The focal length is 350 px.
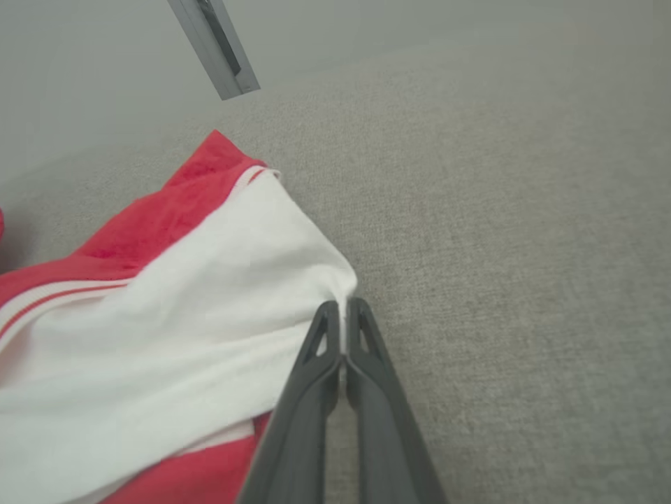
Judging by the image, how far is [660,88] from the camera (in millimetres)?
154

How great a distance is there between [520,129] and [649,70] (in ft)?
0.26

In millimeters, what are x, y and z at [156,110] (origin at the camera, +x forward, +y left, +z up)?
(626, 316, 248)

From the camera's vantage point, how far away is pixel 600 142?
139 mm

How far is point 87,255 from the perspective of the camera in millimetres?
169

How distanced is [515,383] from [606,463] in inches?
0.98

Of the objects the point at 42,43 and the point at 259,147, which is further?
the point at 42,43

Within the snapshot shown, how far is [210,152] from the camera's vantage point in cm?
17.6

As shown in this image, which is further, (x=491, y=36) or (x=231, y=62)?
(x=231, y=62)

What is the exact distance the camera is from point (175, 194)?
0.557 ft

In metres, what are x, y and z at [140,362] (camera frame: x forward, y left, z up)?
(0.119, 0.069, -0.039)

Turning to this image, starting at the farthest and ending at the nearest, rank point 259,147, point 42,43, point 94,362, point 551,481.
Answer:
point 42,43 → point 259,147 → point 94,362 → point 551,481

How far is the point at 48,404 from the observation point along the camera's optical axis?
11.5 centimetres

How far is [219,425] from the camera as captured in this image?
98mm

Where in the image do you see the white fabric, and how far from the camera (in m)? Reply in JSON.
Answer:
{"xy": [172, 330], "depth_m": 0.124}

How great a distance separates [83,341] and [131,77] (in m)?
0.61

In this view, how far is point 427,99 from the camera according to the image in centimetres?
20.2

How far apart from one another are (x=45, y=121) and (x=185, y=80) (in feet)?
0.96
